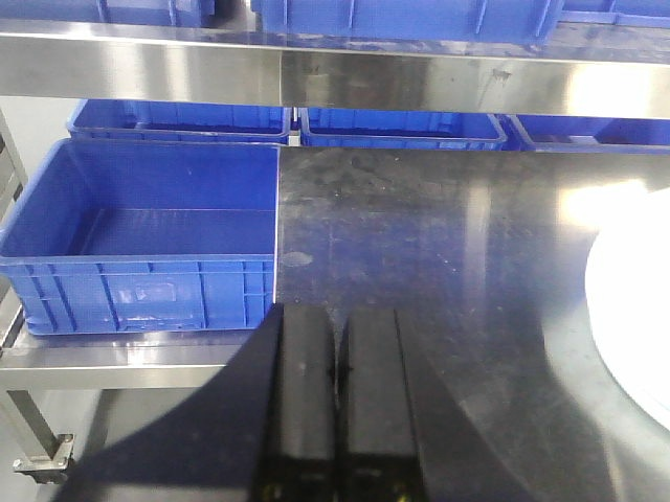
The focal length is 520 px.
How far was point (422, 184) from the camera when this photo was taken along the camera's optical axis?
49.5 centimetres

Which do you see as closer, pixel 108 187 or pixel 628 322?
pixel 628 322

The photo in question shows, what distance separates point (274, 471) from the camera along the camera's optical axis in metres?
0.076

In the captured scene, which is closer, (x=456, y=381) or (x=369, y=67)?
(x=456, y=381)

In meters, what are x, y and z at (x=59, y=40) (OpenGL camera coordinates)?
(-0.230, 0.161, -0.453)

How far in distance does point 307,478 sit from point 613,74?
1.767ft

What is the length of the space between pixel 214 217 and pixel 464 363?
791 mm

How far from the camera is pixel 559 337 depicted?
36.1 centimetres

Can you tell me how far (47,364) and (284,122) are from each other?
657mm

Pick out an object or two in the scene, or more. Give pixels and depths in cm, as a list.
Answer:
- shelf rail (315, 68): 47.9 cm
- blue crate (148, 241): 99.2 cm

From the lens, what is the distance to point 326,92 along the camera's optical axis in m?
0.495

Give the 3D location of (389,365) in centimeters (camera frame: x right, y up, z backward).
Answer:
(1.2, -2.6, -9.5)

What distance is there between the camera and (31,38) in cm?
45.1

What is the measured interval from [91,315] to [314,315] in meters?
0.783

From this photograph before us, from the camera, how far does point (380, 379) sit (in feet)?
0.299

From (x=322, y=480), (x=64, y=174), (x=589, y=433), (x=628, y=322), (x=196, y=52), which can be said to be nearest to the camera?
(x=322, y=480)

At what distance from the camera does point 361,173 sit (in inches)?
19.85

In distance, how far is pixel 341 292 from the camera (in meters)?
0.382
